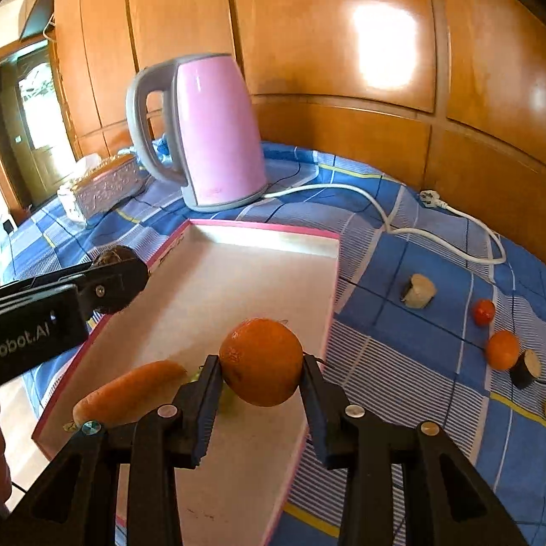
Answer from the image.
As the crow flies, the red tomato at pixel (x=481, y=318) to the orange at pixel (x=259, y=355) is 0.246 meters.
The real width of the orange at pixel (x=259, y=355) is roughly 0.035 meters.
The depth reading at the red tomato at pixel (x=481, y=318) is 0.192 meters.
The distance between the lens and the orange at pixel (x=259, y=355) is 0.101 meters.
